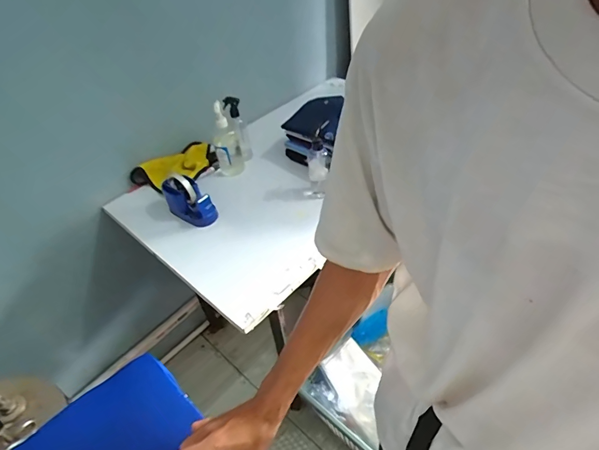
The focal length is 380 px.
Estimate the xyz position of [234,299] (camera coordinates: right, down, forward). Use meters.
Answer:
(-0.130, 0.150, 0.770)

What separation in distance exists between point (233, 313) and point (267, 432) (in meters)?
0.304

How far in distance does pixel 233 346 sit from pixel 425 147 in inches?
57.99

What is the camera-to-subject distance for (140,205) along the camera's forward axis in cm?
104.3

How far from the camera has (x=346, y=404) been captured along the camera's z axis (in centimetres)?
115.6

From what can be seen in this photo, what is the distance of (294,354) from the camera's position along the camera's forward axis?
0.483 m

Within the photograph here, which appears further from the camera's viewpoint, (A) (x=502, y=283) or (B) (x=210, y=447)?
(B) (x=210, y=447)

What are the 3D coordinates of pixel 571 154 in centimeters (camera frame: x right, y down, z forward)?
(11.9, -3.1, 16.8)

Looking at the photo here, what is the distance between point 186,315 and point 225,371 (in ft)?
0.887

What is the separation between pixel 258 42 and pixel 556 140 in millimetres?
1034

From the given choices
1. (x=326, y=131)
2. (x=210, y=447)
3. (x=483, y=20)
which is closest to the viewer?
(x=483, y=20)

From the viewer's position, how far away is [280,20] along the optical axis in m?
1.135

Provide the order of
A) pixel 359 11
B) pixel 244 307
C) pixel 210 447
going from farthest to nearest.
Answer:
pixel 359 11, pixel 244 307, pixel 210 447

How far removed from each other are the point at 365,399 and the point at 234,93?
0.973m

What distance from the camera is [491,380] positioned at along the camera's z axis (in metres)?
0.255

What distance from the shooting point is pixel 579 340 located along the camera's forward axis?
198 millimetres

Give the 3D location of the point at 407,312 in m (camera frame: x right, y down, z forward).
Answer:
(0.107, 0.086, 0.379)

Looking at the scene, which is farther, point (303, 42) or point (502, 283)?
point (303, 42)

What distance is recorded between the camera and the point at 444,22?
0.676 feet

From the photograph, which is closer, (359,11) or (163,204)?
(163,204)

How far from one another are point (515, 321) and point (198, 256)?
74.8 centimetres

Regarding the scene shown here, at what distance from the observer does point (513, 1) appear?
17.7cm

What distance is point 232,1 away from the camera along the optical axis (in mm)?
882
